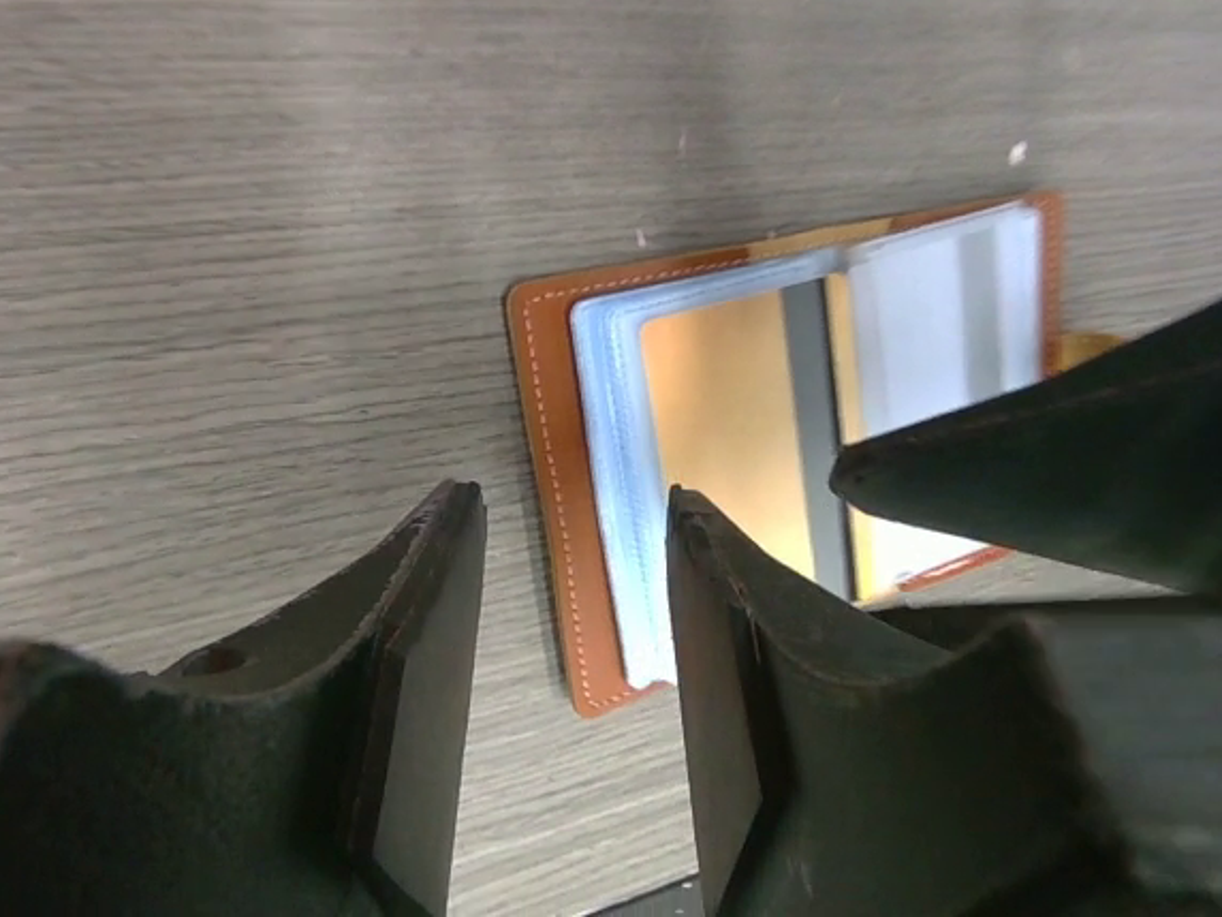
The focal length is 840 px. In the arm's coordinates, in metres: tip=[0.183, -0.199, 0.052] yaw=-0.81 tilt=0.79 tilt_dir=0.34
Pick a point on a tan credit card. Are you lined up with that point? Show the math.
Tan credit card: at (729, 407)
Going straight down, the gripper lands at: (506, 464)
Error right in the image ~ 0.050 m
Error up in the image ~ 0.012 m
Image right, in the arm's axes = (cos(yaw), sin(yaw)) = (cos(-0.81), sin(-0.81)) = (0.689, -0.724)
Image up, in the arm's axes = (-sin(yaw), cos(yaw)) = (0.724, 0.689)
Move = error right * image right + error up * image up = 0.050 * (0.689, -0.724) + 0.012 * (0.724, 0.689) = (0.043, -0.028) m
New position = tip + move = (0.183, -0.199) + (0.043, -0.028) = (0.226, -0.227) m
Length of the move = sqrt(0.043**2 + (-0.028)**2) = 0.051 m
Lined up (within 0.02 m)? 0.051 >= 0.02, so no
